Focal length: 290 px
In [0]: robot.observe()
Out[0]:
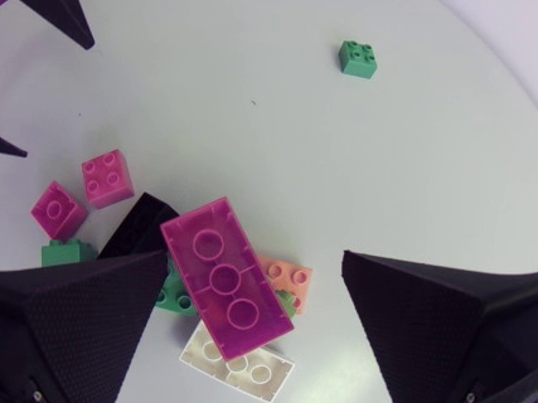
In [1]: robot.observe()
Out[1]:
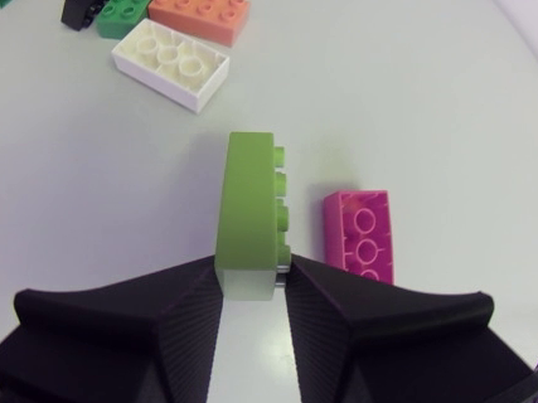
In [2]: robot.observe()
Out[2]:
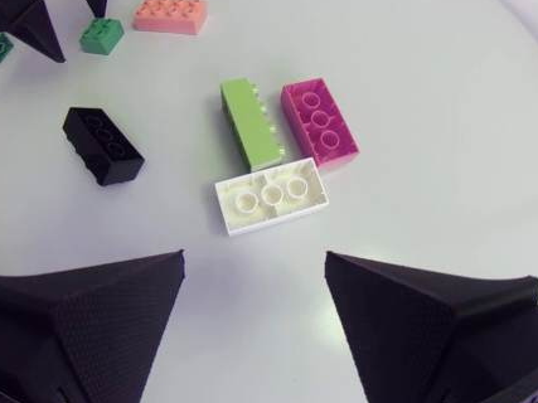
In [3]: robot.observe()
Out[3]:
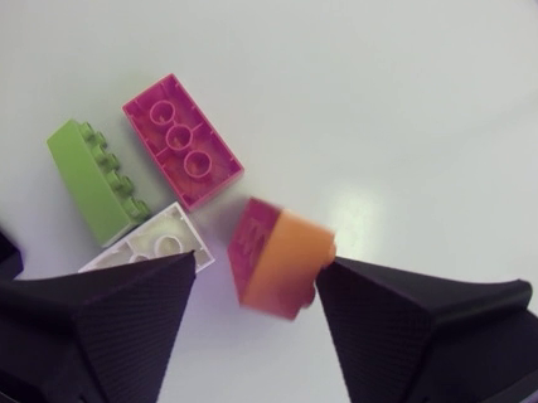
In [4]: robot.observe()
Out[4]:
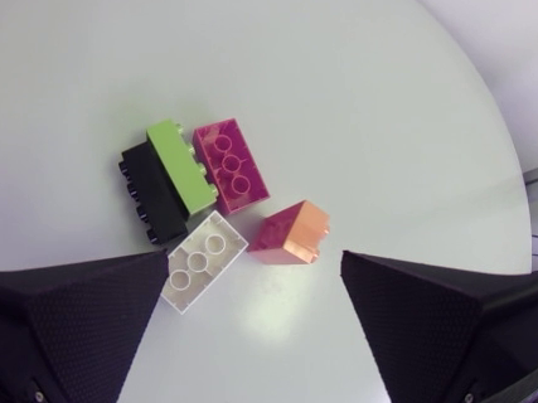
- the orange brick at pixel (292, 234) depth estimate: 6.0 inches
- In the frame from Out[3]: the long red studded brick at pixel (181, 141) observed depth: 5.2 inches
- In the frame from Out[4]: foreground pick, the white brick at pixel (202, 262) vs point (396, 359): point (396, 359)
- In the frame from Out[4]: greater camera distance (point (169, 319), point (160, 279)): point (169, 319)
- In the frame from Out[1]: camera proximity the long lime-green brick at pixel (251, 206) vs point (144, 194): the long lime-green brick at pixel (251, 206)
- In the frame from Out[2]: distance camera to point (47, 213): 6.8 inches
